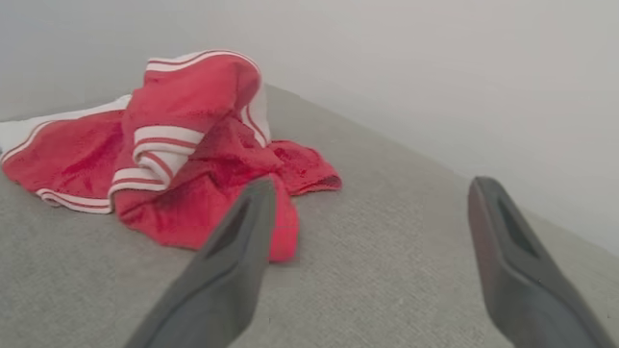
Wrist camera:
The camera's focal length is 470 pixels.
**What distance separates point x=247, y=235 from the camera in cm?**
9.1 centimeters

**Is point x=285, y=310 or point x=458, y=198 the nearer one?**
Point x=285, y=310

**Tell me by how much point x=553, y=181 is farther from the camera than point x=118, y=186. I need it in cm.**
14.1 centimeters

